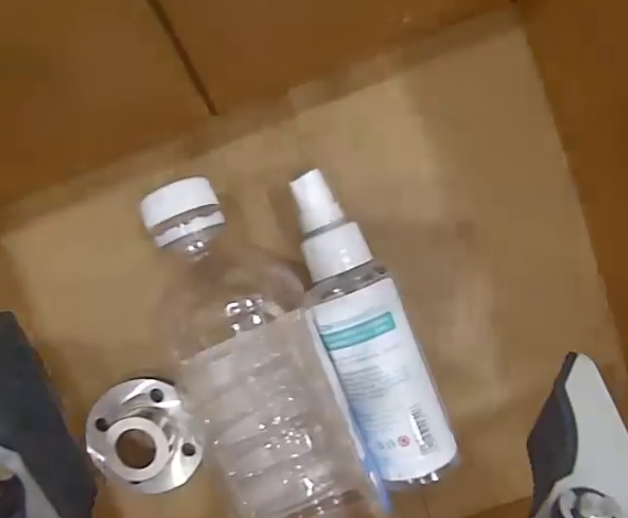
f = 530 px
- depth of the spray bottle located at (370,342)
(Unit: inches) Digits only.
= 7.6
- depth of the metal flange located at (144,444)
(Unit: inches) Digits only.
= 8.8
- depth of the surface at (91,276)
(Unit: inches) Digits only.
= 9.2
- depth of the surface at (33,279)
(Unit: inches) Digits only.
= 9.2
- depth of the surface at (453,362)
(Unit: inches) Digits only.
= 9.4
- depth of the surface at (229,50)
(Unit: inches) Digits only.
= 7.2
